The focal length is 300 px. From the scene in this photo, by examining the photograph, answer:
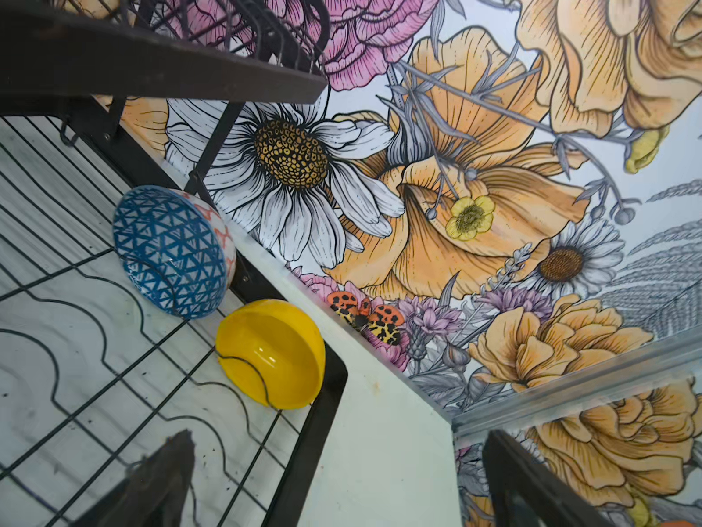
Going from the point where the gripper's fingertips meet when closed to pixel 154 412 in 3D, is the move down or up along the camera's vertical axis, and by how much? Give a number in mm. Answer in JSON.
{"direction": "down", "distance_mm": 56}

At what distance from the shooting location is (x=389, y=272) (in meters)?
0.468

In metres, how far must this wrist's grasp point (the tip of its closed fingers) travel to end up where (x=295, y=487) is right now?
0.193

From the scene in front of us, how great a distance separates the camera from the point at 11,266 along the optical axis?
0.707 feet

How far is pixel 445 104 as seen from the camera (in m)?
0.350

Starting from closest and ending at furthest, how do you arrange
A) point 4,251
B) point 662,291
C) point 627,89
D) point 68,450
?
point 68,450 → point 4,251 → point 627,89 → point 662,291

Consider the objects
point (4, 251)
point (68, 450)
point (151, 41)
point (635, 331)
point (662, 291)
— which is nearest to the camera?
point (151, 41)

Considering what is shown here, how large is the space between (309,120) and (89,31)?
1.078ft

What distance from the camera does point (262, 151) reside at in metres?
0.407

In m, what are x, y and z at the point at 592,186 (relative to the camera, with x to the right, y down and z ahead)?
(0.288, -0.085, 0.369)

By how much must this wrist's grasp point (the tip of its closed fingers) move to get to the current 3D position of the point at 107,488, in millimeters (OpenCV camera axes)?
(-160, 86, 93)

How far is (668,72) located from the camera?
313mm

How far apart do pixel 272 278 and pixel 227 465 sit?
241 millimetres

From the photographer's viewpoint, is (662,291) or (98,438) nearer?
(98,438)

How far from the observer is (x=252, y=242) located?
0.464 m

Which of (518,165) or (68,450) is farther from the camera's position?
(518,165)

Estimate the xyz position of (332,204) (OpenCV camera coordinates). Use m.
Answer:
(-0.027, -0.077, 0.427)

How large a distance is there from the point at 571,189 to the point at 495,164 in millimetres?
96

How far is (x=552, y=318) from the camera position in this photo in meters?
0.463

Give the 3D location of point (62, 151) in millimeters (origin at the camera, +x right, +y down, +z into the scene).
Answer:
(-292, -106, 294)

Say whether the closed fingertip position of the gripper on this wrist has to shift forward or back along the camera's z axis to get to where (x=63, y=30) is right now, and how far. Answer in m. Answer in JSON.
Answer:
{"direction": "back", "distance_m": 0.025}

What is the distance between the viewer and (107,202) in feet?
0.959

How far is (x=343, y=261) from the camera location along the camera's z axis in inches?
18.55

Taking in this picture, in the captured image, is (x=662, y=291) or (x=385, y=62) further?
(x=662, y=291)

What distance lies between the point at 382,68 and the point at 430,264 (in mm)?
247

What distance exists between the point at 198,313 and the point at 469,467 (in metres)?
0.565

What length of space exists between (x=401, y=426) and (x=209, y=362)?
1.035 feet
